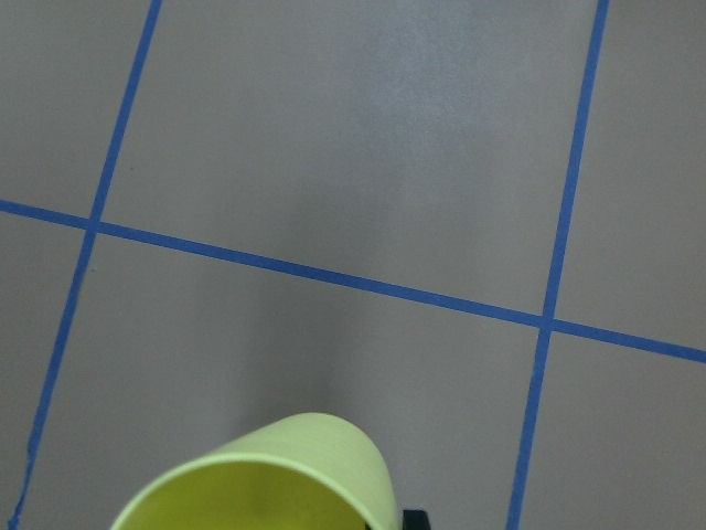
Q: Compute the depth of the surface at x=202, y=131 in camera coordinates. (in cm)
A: 46
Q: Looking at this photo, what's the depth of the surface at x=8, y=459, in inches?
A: 17
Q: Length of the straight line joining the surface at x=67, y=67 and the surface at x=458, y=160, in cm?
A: 37
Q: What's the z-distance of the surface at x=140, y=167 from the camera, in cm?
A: 46
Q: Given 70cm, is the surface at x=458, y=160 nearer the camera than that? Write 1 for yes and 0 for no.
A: 1
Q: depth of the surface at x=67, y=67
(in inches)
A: 18
